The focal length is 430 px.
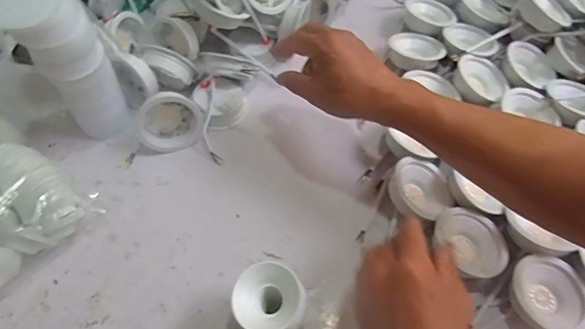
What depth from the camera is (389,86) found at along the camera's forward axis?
1.239 ft

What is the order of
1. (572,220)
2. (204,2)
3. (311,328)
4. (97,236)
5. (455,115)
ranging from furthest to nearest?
1. (204,2)
2. (97,236)
3. (311,328)
4. (455,115)
5. (572,220)

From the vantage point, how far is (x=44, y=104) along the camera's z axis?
0.542 metres

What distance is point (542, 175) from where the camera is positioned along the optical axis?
31.6 cm

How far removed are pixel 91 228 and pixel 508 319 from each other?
0.427 metres

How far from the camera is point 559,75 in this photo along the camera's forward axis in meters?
0.546

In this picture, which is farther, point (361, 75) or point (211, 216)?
point (211, 216)

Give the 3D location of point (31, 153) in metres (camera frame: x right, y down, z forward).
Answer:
(-0.273, -0.012, 0.448)

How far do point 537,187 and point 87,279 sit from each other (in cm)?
41.1

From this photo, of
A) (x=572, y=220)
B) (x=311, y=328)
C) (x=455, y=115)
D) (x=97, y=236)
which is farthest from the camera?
(x=97, y=236)

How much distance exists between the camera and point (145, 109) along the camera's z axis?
0.470m

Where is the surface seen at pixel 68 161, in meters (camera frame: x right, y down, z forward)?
(-0.258, -0.003, 0.495)

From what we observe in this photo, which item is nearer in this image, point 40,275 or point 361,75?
point 361,75

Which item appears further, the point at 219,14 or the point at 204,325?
the point at 219,14

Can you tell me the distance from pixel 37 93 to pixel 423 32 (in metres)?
0.509

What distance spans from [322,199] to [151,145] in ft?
0.673

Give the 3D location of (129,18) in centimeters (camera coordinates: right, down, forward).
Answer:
(-20.8, -18.5, 54.6)

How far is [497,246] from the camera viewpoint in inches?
16.67

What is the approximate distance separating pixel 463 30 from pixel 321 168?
0.927 feet

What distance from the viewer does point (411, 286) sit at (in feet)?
0.964

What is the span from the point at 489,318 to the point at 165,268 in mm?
319

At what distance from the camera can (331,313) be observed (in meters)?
0.414

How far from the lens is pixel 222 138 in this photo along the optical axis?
1.657ft
